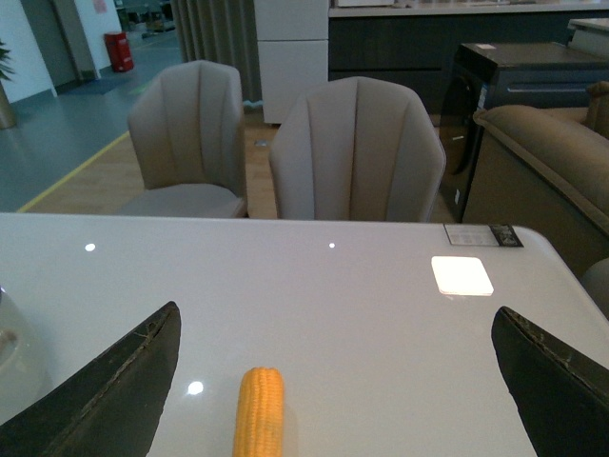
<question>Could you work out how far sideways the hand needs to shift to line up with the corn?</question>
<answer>5.3 centimeters to the left</answer>
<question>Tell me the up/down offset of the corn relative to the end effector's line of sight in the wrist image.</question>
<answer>28.3 centimeters down</answer>
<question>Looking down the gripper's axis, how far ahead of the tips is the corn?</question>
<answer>14.7 centimeters</answer>
